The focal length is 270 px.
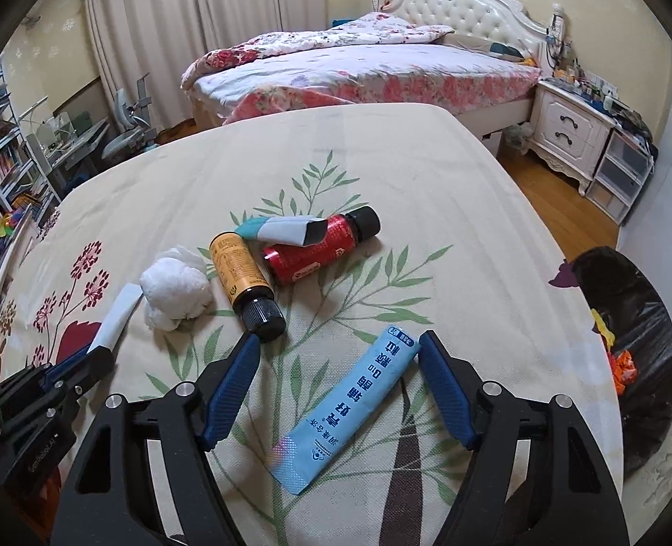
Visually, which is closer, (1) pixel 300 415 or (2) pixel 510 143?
(1) pixel 300 415

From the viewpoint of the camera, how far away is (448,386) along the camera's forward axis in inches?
3.28

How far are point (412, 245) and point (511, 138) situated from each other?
5.072 ft

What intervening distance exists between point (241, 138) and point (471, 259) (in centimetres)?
29.4

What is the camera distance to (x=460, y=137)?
24.4 centimetres

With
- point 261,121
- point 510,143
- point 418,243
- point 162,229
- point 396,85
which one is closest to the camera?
point 418,243

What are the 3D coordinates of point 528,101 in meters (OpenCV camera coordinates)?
(1.122, -0.995, 1.017)

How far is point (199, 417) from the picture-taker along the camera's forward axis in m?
0.065

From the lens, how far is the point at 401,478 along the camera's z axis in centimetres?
8.7

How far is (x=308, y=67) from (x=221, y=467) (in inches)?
31.57

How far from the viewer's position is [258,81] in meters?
0.562

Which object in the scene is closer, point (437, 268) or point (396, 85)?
point (437, 268)

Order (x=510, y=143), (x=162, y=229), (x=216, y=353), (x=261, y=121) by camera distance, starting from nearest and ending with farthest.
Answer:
1. (x=216, y=353)
2. (x=162, y=229)
3. (x=261, y=121)
4. (x=510, y=143)

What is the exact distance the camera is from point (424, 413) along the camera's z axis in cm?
10.4

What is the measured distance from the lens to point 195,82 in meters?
0.985

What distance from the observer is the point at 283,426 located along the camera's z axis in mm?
107

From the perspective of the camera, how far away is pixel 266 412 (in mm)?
111

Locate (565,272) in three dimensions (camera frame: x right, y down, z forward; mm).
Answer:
(156, 0, 134)

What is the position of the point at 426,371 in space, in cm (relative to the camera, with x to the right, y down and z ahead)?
(3.9, 4.3, 10.7)

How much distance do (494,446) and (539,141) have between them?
6.079 feet

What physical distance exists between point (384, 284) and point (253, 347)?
0.078 m

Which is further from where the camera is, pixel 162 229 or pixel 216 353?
pixel 162 229

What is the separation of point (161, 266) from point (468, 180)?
0.761 ft
